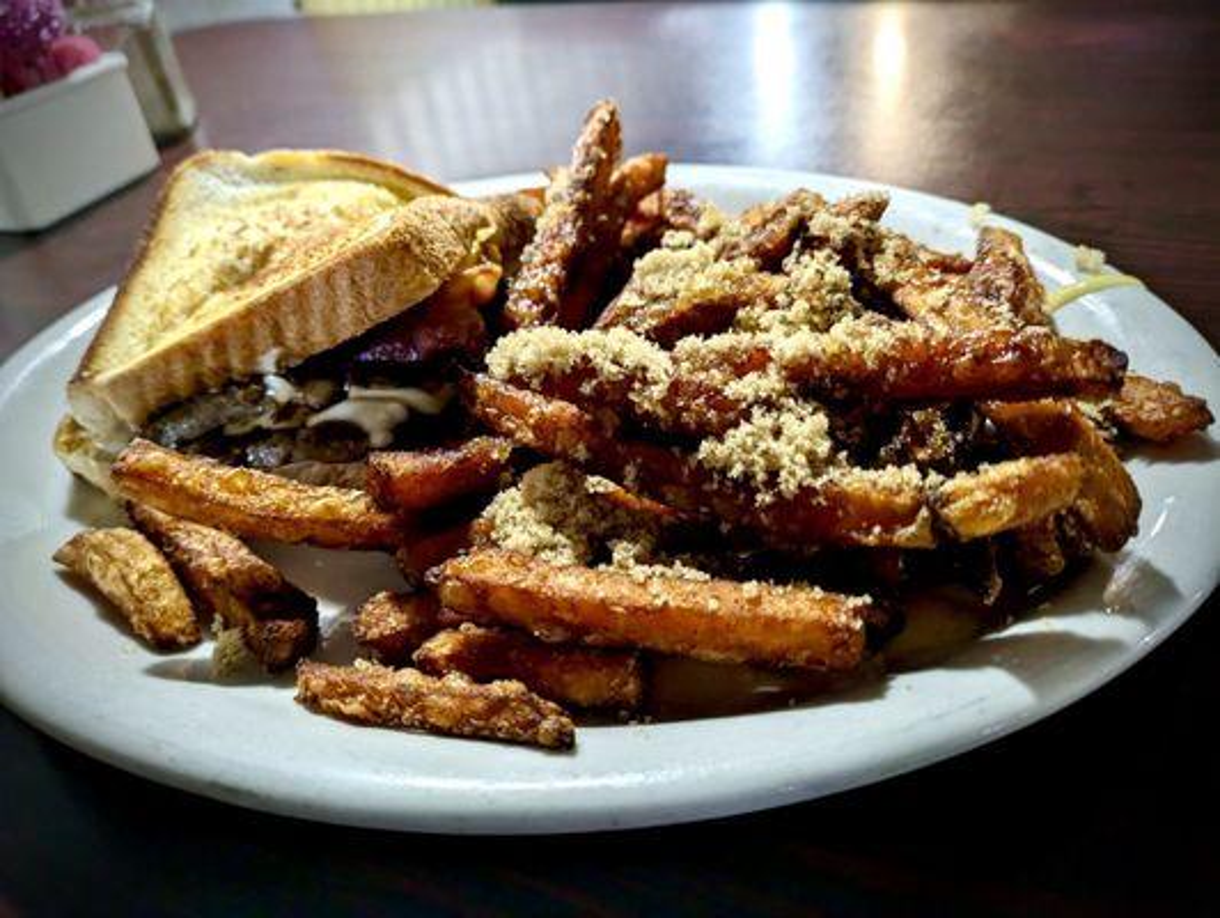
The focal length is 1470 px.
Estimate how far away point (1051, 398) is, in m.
0.226
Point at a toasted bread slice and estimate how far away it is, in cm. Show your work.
Pixel: (267, 276)
Opposite edges: (69, 386), (446, 189)
Size in pixels = √((446 − 69)² + (386 − 189)²) = 425 px
Real size ≈ 8.8 cm
Depth = focal length × real size / size in pixels = 1470 × 8.8 / 425 = 30.4 cm
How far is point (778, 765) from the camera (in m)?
0.205
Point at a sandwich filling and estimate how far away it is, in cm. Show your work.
Pixel: (342, 393)
Opposite edges: (150, 439), (485, 333)
Size in pixels = √((485 − 150)² + (439 − 333)²) = 351 px
Real size ≈ 7.0 cm
Depth = focal length × real size / size in pixels = 1470 × 7.0 / 351 = 29.3 cm
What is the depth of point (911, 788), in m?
0.210
